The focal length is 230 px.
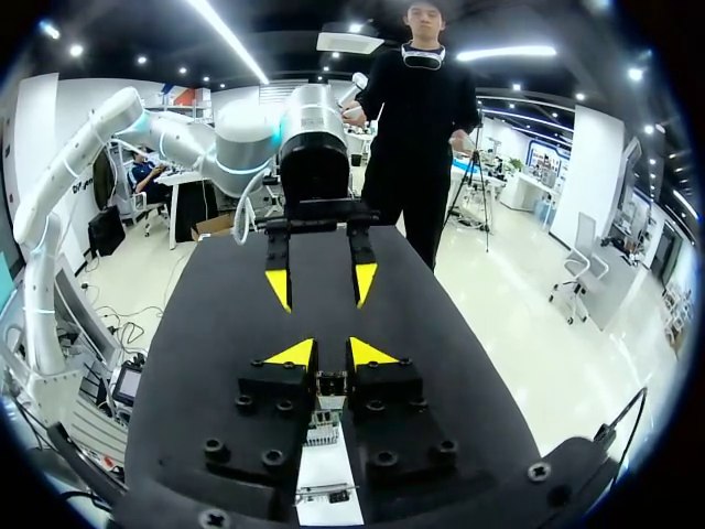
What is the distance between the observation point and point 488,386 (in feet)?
0.996

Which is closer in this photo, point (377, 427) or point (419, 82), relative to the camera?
point (377, 427)

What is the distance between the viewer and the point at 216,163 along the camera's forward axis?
1.053ft

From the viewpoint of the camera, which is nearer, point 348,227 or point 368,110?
point 348,227

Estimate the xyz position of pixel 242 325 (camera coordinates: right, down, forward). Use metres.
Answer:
(-0.193, 0.136, 0.423)

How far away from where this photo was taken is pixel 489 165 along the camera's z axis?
2.359 metres

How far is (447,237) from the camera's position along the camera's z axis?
2.411 m

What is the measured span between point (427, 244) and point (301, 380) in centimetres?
107.0

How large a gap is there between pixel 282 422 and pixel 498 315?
1905 millimetres

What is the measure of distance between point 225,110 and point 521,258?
2.979 meters

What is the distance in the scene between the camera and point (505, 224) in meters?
2.913

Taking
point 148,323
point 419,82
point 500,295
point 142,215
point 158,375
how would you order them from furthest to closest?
point 142,215 → point 500,295 → point 148,323 → point 419,82 → point 158,375

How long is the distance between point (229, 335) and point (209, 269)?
9.66 inches

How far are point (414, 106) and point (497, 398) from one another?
943 millimetres

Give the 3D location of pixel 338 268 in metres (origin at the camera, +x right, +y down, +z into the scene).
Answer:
(-0.002, 0.027, 0.583)

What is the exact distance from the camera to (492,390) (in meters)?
0.294

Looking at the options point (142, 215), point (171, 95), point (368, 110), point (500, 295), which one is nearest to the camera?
point (368, 110)

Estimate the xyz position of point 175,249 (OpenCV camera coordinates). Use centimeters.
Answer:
(-172.9, -8.2, 202.1)

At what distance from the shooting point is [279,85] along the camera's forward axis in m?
4.753

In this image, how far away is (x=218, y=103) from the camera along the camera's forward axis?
4.653 metres

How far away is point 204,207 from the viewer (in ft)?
6.772

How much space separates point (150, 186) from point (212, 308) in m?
2.652
